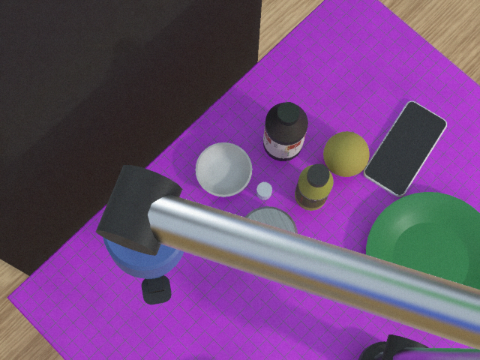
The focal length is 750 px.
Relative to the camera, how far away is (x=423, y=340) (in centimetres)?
106.4

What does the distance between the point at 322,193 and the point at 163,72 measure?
543 millimetres

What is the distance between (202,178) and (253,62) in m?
0.799

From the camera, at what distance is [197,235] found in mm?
566

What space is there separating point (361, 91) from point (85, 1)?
43.3 cm

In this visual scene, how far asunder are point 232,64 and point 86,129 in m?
0.480

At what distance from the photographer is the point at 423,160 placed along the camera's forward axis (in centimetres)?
112.7

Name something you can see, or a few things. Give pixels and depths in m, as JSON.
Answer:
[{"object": "bowl", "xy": [223, 169], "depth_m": 1.126}, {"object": "cap", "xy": [264, 190], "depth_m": 1.101}]

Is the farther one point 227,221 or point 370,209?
point 370,209

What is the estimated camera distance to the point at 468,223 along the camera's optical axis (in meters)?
1.097

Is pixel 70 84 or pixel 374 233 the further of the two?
pixel 70 84

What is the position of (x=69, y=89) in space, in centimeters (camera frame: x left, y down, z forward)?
(27.3, -14.4, 120.6)

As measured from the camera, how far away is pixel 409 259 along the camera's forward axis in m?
1.091

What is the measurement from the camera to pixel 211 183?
111.8 centimetres

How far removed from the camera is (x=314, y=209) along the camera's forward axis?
1109 millimetres

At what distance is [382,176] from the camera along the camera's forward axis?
3.676ft

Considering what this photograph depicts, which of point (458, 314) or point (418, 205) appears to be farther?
point (418, 205)

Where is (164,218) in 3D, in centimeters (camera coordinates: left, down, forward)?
(5.7, 2.9, 57.4)
